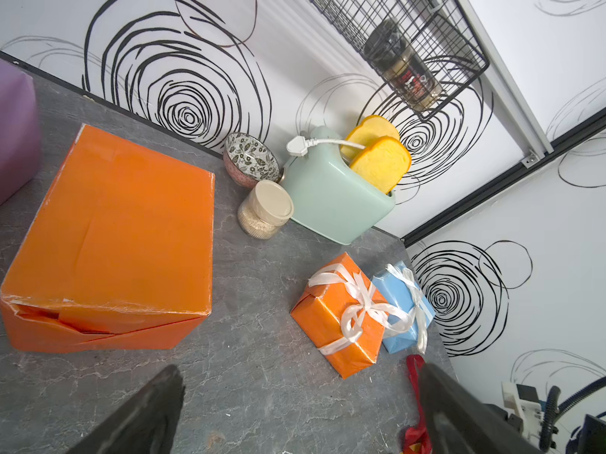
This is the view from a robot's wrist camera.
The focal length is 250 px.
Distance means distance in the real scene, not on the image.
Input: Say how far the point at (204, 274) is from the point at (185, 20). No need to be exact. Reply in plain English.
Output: As the crow flies, the point at (204, 274) to the point at (185, 20) is 381 millimetres.
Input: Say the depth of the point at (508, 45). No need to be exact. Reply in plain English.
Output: Relative to the camera, the point at (508, 45) sits at a depth of 465 millimetres.
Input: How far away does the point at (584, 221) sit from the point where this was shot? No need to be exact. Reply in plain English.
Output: The point at (584, 221) lies at roughly 589 millimetres from the camera.
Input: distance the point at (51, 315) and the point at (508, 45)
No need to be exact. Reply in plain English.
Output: The distance separating the point at (51, 315) and the point at (508, 45) is roughly 717 millimetres.
